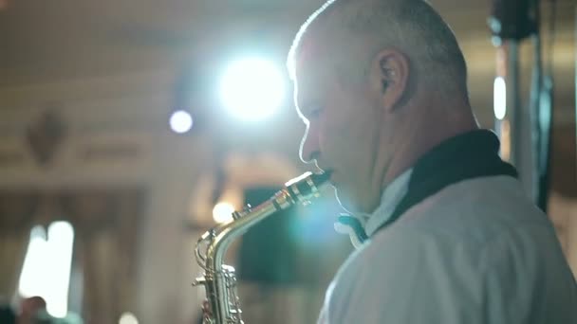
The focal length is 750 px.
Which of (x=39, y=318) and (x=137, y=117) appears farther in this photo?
(x=137, y=117)

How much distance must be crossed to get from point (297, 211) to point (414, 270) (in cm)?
446

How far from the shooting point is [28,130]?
6922 millimetres

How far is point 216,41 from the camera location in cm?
535

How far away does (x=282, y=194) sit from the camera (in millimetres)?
1493

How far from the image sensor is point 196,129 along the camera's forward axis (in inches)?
232

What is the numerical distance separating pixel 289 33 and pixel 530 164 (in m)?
3.03

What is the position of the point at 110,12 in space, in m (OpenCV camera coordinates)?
(-1.16, -0.97, 4.91)

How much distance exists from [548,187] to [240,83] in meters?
3.15

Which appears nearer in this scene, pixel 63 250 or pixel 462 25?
pixel 462 25

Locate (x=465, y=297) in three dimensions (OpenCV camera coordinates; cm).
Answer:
(19, 15, 82)

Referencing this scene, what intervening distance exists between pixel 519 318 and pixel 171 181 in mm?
5437

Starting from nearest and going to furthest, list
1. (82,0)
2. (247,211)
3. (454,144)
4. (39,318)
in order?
(454,144) < (247,211) < (39,318) < (82,0)

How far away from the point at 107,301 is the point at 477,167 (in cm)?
563

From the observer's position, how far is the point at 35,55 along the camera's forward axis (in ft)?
19.4

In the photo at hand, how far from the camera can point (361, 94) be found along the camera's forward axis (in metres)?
1.04

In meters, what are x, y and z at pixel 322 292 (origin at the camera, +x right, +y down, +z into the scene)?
(0.24, 0.94, 5.43)

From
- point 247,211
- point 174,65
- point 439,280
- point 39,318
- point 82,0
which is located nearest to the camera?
point 439,280

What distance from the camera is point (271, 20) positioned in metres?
4.89

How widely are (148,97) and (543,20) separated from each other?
324 cm

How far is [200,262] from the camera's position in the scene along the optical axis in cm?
185

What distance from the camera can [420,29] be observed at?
3.54ft
